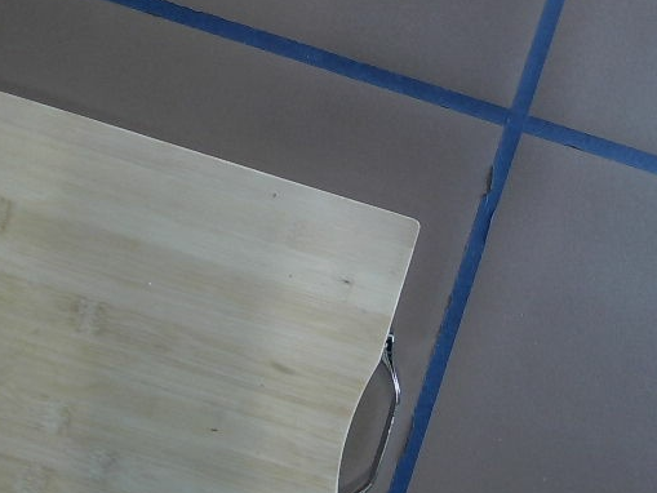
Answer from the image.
1. Quick one: depth of the spot at pixel (158,5) in cm?
33.6
2. Quick one: depth of the spot at pixel (568,307) in cm?
35.1
3. Quick one: depth of the spot at pixel (646,32) in cm?
34.2
